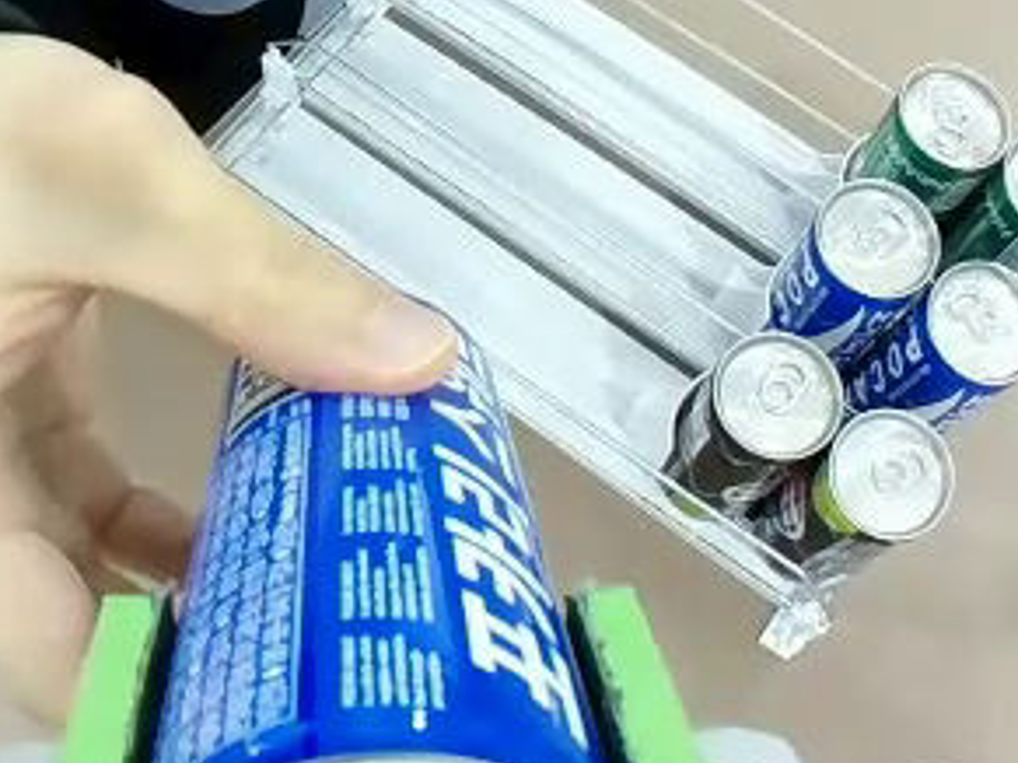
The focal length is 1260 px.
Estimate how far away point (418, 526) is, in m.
0.135
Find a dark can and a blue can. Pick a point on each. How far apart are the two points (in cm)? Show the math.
Dark can: pixel (760, 411), depth ≈ 46.3 cm
Blue can: pixel (869, 253), depth ≈ 46.8 cm
Difference in the image plane ≈ 7.6 cm
Depth difference = 46.8 − 46.3 = 0.5 cm
Straight-line distance = √(difference in the image plane² + depth difference²) = √(7.6² + 0.5²) = 7.6 cm
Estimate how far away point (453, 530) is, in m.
0.137
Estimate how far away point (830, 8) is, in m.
0.678
